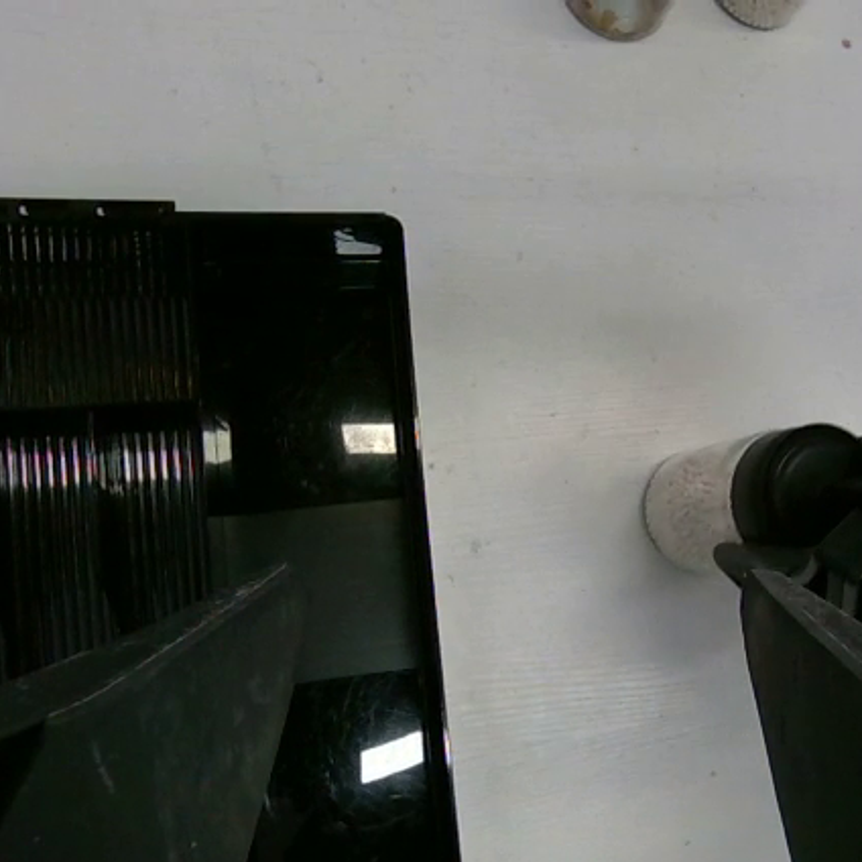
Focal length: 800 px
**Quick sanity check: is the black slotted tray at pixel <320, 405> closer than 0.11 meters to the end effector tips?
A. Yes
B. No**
B

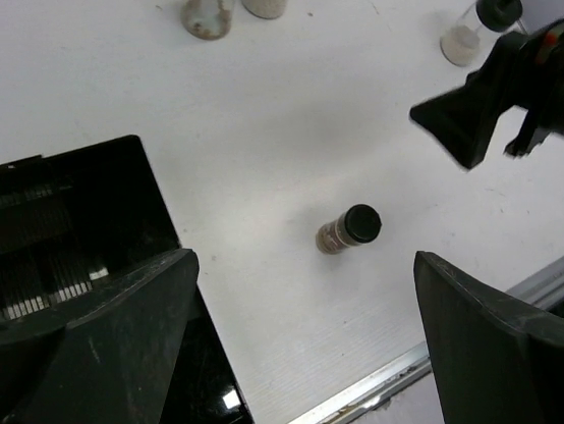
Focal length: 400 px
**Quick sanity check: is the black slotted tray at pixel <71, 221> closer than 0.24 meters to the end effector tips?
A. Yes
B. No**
B

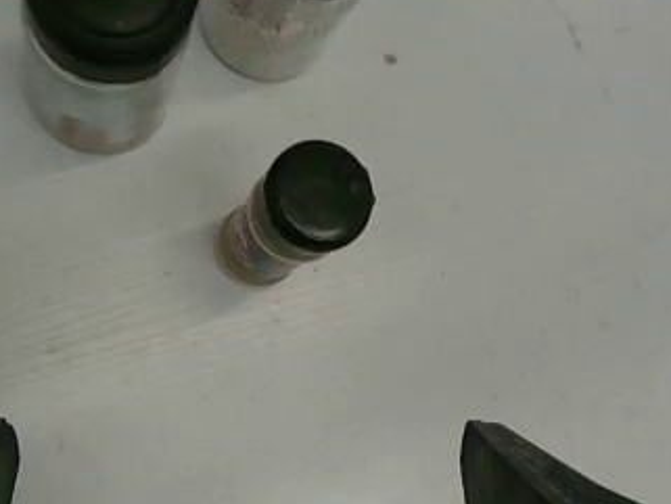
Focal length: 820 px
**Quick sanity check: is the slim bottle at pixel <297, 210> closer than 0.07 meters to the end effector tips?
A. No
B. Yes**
A

